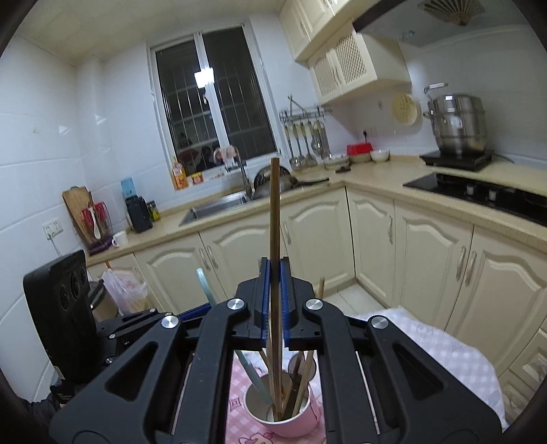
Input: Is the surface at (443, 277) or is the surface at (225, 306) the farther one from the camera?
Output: the surface at (443, 277)
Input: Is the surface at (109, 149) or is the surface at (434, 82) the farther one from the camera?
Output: the surface at (109, 149)
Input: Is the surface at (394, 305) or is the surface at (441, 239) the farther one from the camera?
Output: the surface at (394, 305)
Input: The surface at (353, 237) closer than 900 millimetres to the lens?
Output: no
